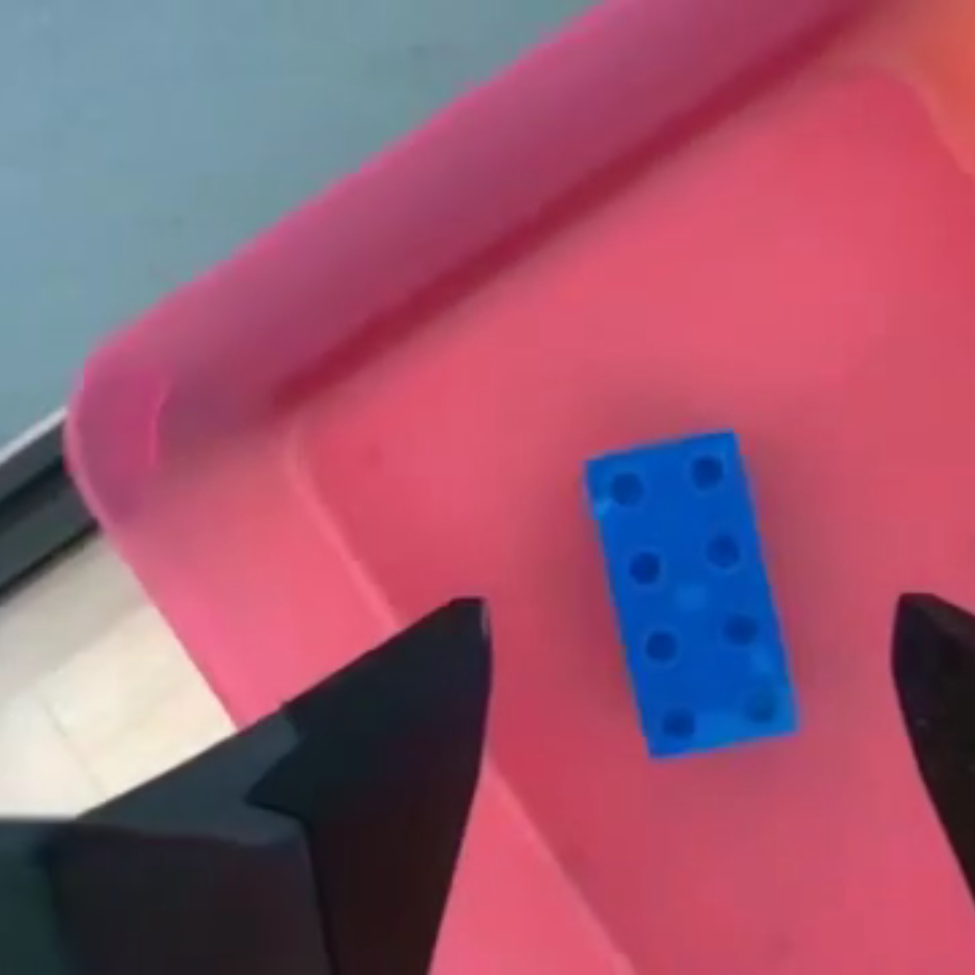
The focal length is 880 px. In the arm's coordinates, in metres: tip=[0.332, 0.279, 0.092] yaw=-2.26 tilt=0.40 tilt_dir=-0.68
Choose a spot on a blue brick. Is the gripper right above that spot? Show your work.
Blue brick: pixel (691, 589)
Going straight down, the gripper lands at: (666, 609)
Gap right in the picture ≈ 0.005 m
Gap up in the picture ≈ 0.004 m
Picture right, in the arm's axes = (cos(yaw), sin(yaw)) = (cos(-2.26), sin(-2.26)) = (-0.636, -0.772)
Picture up, in the arm's axes = (-sin(yaw), cos(yaw)) = (0.772, -0.636)
Move = gap right * picture right + gap up * picture up = 0.005 * (-0.636, -0.772) + 0.004 * (0.772, -0.636) = (0.000, -0.006) m
New position = tip + move = (0.332, 0.279) + (0.000, -0.006) = (0.332, 0.273) m
Distance to move = sqrt(0.000^2 + (-0.006)^2) = 0.006 m
Lined up (within 0.02 m)? 0.006 < 0.02, so yes
